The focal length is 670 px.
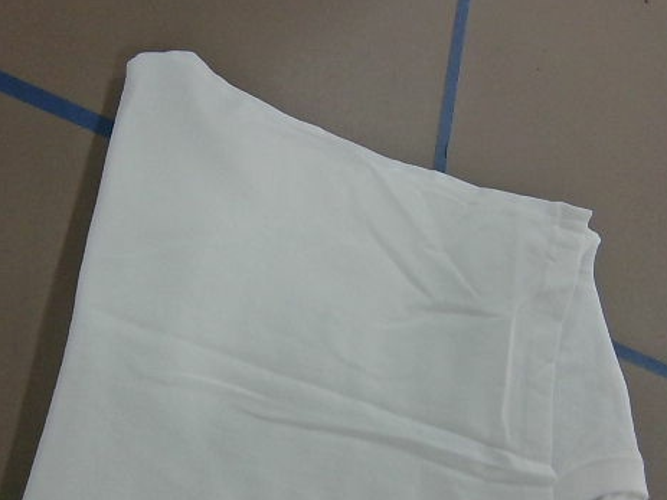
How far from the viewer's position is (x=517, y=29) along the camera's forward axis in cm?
51.1

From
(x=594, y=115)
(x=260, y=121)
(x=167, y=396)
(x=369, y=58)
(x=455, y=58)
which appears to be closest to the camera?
(x=167, y=396)

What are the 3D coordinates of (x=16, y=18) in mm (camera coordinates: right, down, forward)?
(-154, -113, 322)

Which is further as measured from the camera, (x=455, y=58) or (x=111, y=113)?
(x=455, y=58)

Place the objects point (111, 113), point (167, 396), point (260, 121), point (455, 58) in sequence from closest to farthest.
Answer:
point (167, 396) < point (111, 113) < point (260, 121) < point (455, 58)

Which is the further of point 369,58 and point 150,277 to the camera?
point 369,58

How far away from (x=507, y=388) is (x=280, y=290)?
16.0 centimetres

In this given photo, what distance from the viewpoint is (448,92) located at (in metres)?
0.457

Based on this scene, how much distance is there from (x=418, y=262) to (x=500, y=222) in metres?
0.076

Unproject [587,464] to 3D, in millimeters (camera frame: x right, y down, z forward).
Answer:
(160, 136, 428)

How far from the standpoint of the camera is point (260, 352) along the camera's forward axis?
0.338m

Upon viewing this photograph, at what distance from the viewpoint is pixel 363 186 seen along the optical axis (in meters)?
0.399

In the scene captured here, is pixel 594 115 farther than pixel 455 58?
Yes

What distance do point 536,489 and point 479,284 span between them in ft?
0.416

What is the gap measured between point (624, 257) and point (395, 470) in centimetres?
25.7

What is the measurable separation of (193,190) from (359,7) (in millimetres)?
180

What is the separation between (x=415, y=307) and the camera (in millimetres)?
393

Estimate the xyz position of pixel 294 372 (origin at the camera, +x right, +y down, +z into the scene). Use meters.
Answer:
(-0.020, 0.063, 0.344)

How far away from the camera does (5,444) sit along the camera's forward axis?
0.886 ft

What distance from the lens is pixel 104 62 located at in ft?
1.113

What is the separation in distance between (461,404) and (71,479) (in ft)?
0.717

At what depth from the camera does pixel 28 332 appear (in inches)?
11.28

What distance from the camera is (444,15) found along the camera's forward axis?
475mm
